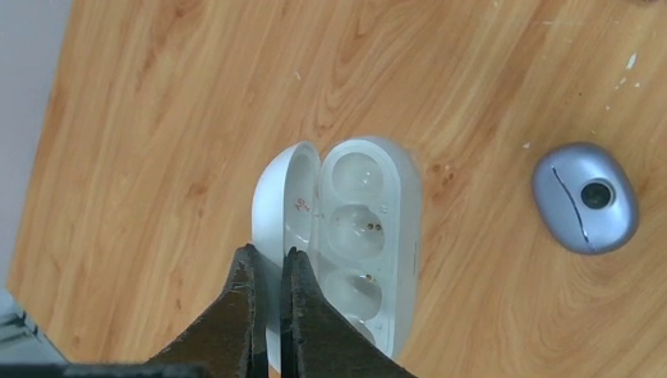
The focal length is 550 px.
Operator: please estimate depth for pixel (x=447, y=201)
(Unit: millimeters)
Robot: Approximately 378 millimetres.
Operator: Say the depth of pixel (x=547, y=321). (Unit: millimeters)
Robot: Approximately 354 millimetres.
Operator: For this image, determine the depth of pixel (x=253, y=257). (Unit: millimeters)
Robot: Approximately 132 millimetres.
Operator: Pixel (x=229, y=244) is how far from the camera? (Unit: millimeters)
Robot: Approximately 478 millimetres.
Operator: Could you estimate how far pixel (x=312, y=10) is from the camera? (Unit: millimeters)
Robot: Approximately 416 millimetres.
